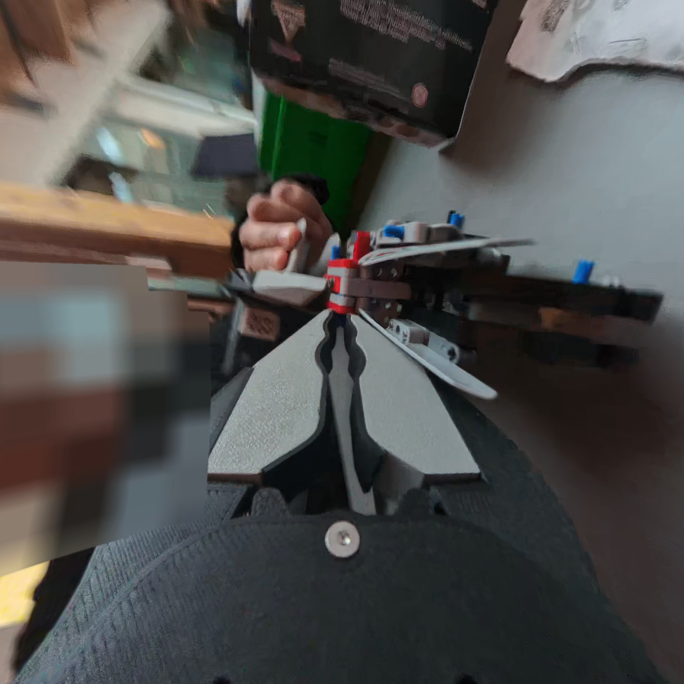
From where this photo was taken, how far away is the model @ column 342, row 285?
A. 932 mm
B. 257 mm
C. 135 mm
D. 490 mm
C. 135 mm

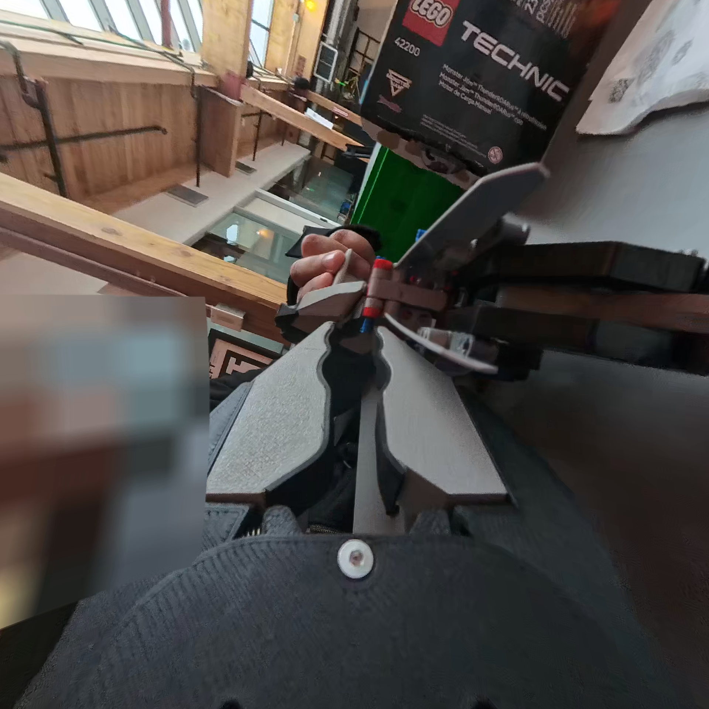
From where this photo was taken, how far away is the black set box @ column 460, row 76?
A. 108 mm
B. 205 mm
B. 205 mm

